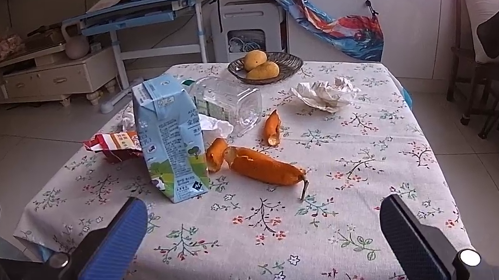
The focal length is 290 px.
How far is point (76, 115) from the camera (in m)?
1.48
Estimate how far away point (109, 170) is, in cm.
32.8
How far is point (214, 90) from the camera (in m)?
0.38
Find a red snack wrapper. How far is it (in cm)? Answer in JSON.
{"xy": [112, 144], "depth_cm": 28.6}
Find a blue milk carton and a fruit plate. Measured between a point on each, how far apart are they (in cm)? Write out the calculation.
Blue milk carton: pixel (170, 144), depth ≈ 25.2 cm
Fruit plate: pixel (287, 67), depth ≈ 56.2 cm
Offset in the image plane ≈ 18.5 cm
Depth offset = 56.2 - 25.2 = 31.0 cm
Distance = √(offset in the image plane² + depth offset²) = √(18.5² + 31.0²) = 36.1 cm
